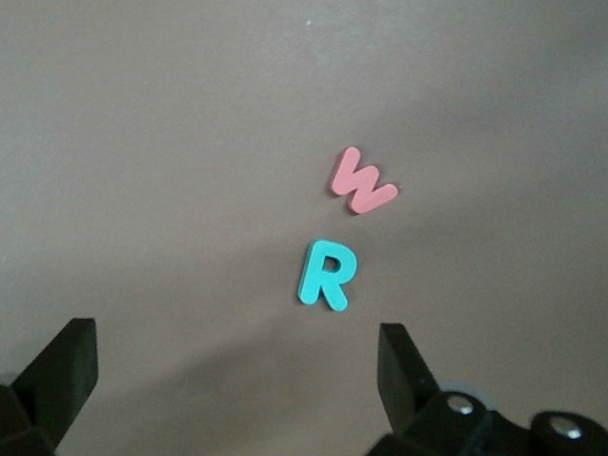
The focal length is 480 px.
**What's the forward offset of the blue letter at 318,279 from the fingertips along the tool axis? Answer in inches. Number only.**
3.3

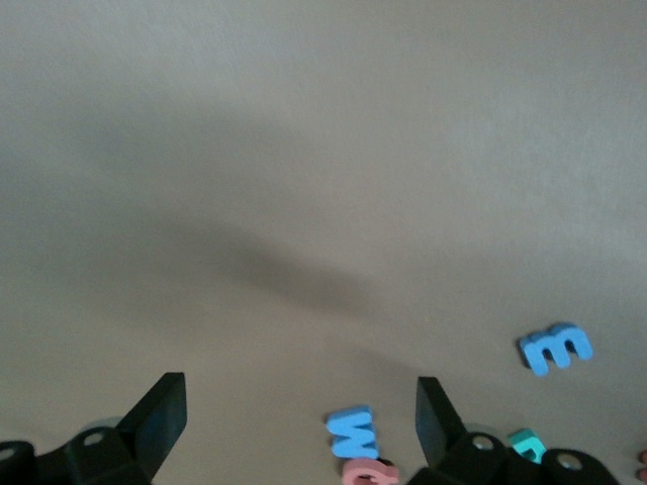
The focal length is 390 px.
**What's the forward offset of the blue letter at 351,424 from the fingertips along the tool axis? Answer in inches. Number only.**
3.9

